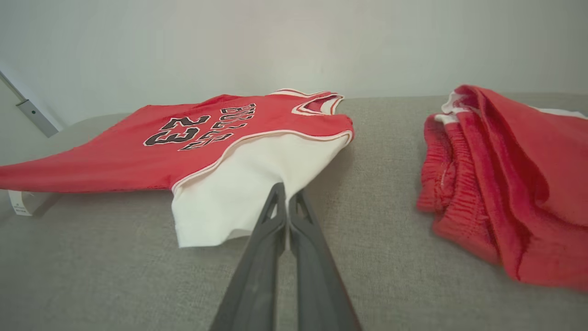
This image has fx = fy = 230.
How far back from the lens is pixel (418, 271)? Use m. Approximately 0.137 metres.
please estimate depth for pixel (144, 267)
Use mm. I'd estimate 171 millimetres.
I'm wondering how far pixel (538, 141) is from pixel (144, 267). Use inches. The distance is about 11.3 inches.
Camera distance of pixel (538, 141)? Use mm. Approximately 133 millimetres.
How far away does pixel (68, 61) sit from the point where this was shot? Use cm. Roughly 61.3 centimetres from the viewpoint.
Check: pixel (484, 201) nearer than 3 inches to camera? no
